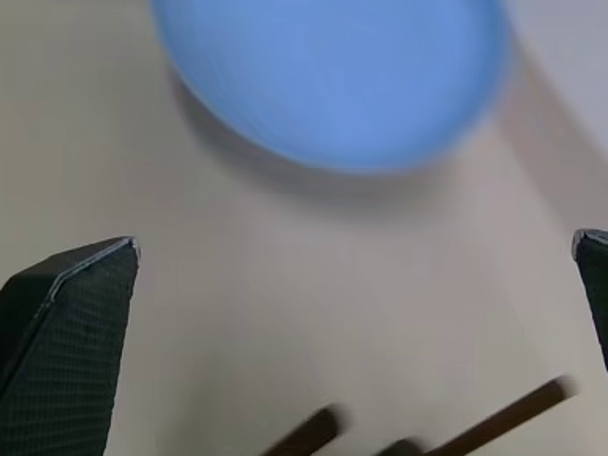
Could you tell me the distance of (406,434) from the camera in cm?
27.9

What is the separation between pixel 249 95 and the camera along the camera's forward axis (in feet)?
1.043

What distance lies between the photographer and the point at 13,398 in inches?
2.43

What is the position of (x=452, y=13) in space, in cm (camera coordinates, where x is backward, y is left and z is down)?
(-35.9, -8.5, -12.4)

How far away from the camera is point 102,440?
0.287 ft

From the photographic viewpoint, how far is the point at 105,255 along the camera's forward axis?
0.089m

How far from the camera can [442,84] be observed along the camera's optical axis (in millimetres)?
349

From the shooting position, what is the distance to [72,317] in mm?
76

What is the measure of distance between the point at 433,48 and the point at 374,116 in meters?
0.058

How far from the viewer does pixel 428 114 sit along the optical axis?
34.2cm

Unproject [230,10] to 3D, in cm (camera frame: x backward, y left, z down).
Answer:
(-32.6, 3.9, -11.4)

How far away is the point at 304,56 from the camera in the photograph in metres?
0.332

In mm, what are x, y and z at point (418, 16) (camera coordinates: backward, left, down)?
(-355, -65, -121)
